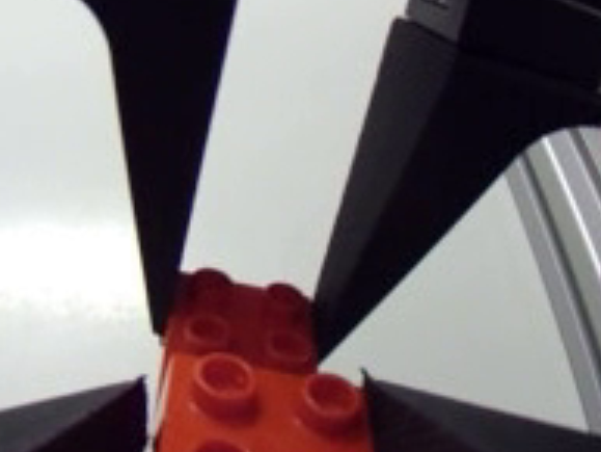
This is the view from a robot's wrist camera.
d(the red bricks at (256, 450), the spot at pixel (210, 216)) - 21.0 centimetres
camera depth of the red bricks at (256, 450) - 9.4 centimetres
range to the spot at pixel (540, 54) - 11.3 centimetres
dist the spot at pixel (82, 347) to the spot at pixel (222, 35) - 17.8 centimetres
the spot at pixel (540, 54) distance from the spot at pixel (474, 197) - 2.8 centimetres
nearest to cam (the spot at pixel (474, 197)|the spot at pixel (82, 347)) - the spot at pixel (474, 197)
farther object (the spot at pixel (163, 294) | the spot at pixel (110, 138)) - the spot at pixel (110, 138)
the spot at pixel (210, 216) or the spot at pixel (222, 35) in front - the spot at pixel (222, 35)
